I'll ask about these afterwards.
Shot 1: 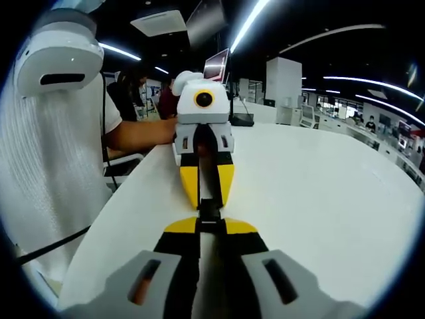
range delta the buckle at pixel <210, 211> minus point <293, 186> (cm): -4.3
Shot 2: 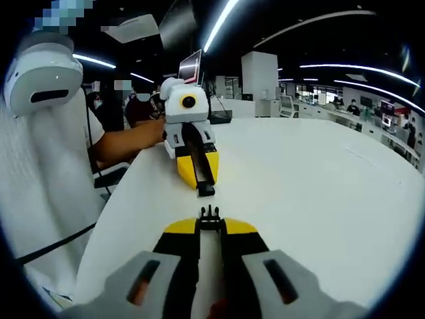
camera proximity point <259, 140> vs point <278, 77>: point <259, 140>
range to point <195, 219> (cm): 11.3
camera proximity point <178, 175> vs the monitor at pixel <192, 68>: point <178, 175>
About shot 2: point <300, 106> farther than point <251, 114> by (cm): 38.5
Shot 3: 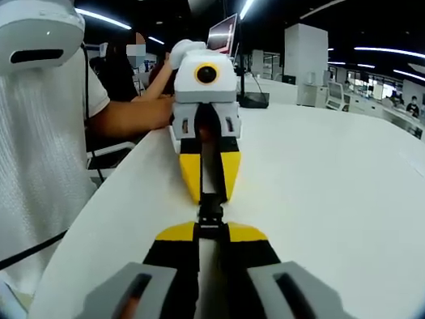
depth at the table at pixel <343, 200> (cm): 14.7
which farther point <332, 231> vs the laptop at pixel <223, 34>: laptop at pixel <223, 34>
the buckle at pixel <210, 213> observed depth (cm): 14.1
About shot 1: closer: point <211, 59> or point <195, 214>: point <195, 214>
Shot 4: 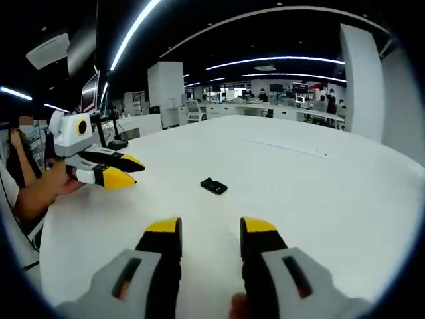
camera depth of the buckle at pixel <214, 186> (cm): 21.1
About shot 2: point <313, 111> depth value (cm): 212.2
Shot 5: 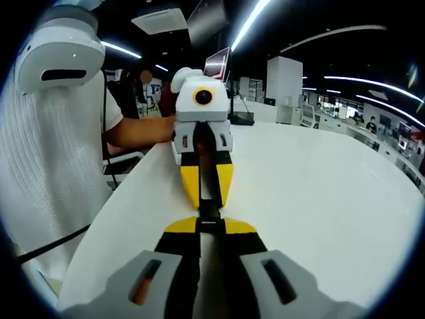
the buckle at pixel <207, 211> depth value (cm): 14.0
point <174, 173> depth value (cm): 21.7
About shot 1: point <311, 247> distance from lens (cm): 9.0
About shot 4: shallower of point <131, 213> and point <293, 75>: point <131, 213>
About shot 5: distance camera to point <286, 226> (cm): 12.0
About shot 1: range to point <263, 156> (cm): 28.2
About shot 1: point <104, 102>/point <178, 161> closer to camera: point <178, 161>
